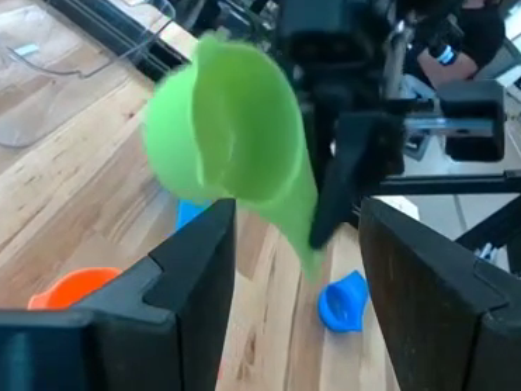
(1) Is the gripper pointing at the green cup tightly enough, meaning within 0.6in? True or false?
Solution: false
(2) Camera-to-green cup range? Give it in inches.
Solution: About 7.7in.
